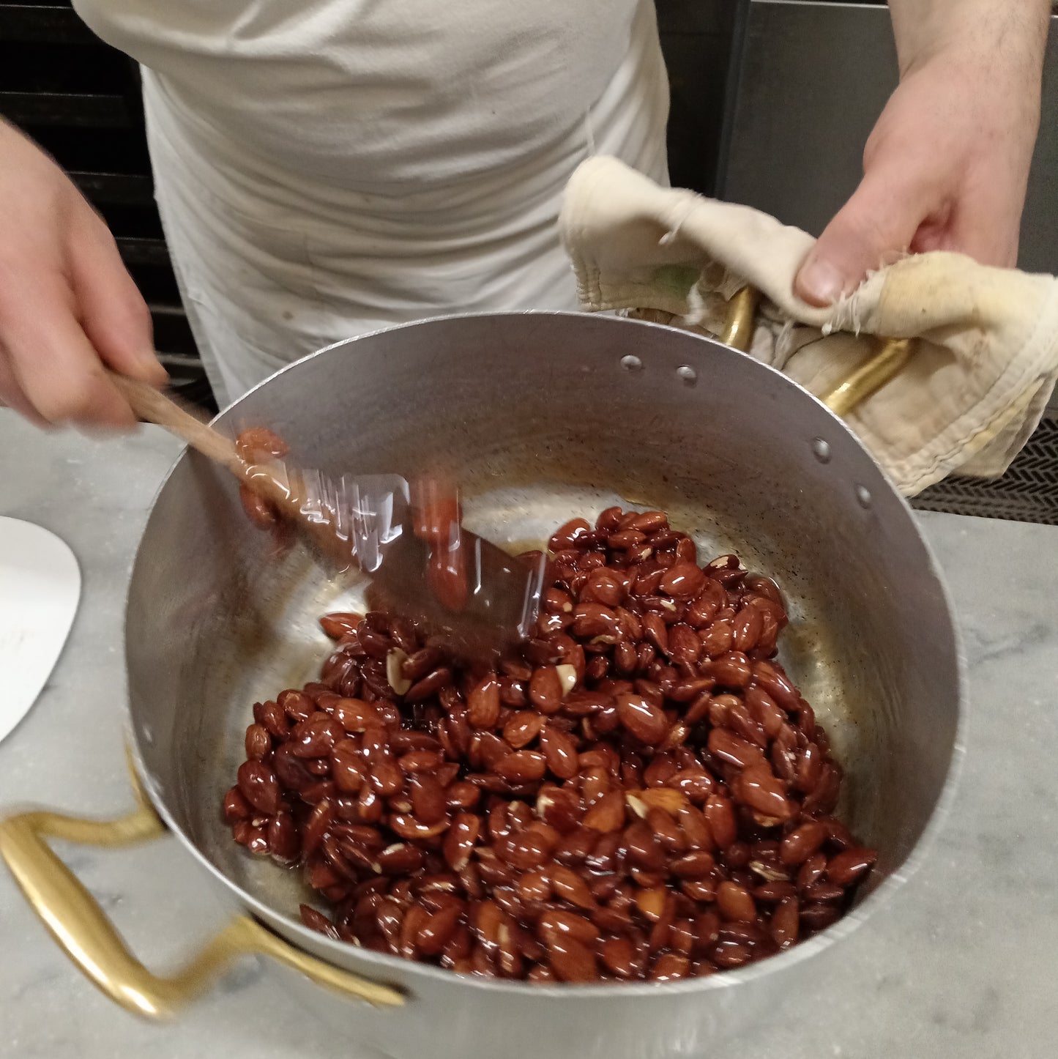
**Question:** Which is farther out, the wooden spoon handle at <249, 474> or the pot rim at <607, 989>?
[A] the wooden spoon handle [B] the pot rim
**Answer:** A

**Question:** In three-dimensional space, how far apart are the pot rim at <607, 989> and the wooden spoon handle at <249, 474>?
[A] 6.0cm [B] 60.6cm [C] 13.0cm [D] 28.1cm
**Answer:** D

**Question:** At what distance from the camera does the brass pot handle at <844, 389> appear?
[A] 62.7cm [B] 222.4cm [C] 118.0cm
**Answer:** A

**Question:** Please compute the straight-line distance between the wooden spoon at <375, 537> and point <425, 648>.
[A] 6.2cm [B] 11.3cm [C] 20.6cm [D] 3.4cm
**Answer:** A

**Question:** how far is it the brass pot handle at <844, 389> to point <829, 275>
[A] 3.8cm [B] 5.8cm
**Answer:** B

